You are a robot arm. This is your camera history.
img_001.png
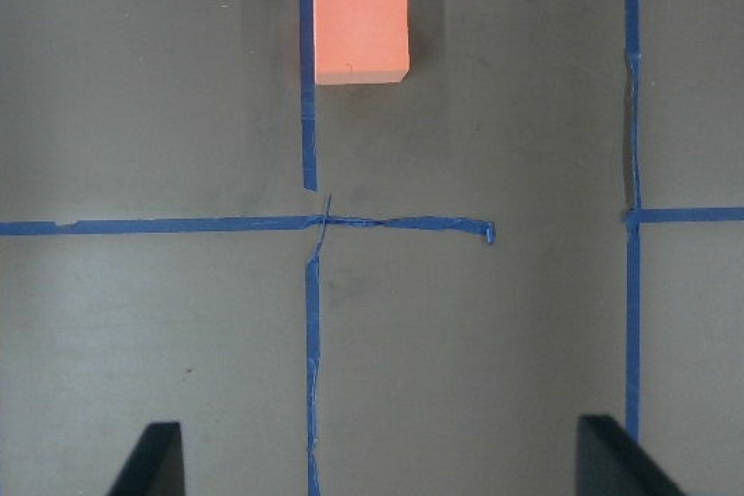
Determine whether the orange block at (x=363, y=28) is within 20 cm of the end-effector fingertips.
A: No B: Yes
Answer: A
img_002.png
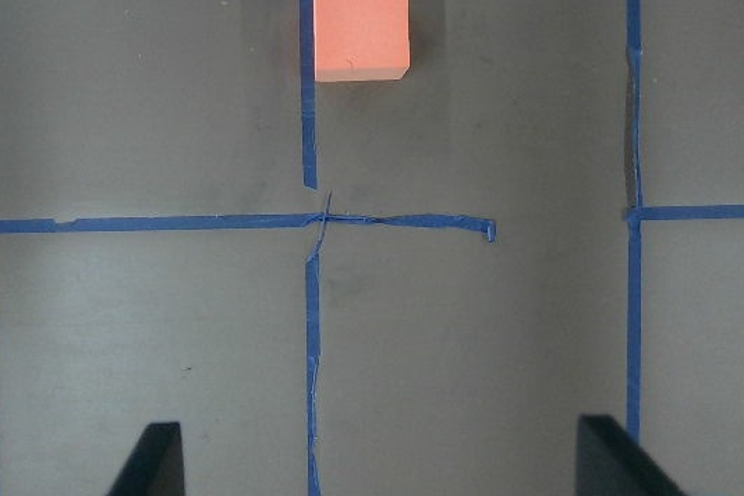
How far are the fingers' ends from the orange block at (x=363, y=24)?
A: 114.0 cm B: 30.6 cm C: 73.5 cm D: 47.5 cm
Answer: B
